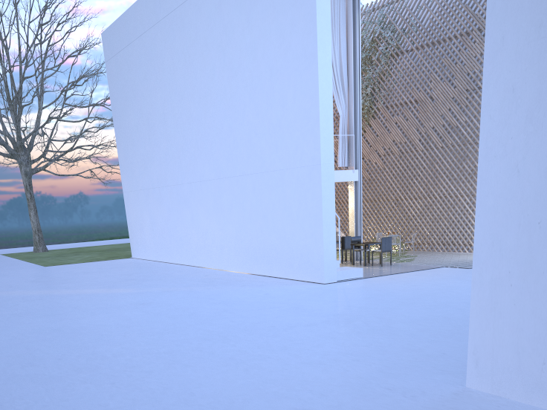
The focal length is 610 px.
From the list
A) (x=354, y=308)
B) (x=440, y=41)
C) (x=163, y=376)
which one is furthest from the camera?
(x=440, y=41)

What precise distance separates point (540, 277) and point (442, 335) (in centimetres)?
179

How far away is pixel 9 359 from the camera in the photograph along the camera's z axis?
4608 millimetres

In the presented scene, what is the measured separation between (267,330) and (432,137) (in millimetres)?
7203

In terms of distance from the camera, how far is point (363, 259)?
35.0ft

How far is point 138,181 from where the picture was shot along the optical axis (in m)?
13.5

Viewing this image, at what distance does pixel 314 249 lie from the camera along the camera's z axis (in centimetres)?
804

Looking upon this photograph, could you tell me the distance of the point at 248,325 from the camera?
213 inches

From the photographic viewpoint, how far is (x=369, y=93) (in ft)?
41.4

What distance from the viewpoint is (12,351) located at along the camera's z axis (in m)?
4.91

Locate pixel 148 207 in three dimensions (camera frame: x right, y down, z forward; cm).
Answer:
(-252, 8, 1314)

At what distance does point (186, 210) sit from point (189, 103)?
1697mm

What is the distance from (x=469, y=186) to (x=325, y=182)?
3.94m

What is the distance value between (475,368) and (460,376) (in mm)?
273

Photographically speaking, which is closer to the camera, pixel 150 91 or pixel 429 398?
pixel 429 398

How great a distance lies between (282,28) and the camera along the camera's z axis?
8485 millimetres

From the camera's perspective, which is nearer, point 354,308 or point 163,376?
point 163,376

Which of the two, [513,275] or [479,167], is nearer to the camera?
[513,275]

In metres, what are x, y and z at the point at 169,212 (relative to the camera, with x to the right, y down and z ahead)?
(-1.93, 0.15, 12.16)

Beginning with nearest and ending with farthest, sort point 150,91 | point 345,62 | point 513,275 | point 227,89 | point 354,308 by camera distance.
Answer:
1. point 513,275
2. point 354,308
3. point 227,89
4. point 345,62
5. point 150,91

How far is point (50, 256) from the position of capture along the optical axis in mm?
16767

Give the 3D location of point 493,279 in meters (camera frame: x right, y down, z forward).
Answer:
(1.10, 0.35, 3.12)

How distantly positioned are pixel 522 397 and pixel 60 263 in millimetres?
12775
